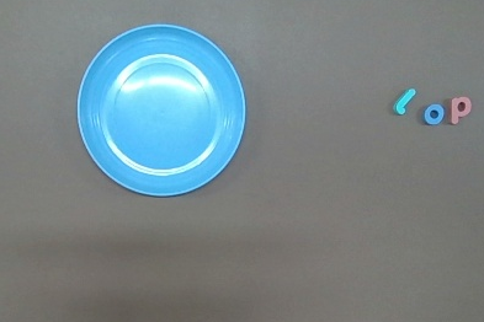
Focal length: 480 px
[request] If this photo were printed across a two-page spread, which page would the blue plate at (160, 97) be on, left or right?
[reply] Left.
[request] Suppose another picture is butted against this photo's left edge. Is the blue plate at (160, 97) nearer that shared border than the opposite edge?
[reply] Yes.
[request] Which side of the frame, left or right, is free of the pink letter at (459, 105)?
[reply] Left.
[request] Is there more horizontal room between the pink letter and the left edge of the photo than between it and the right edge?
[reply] Yes.
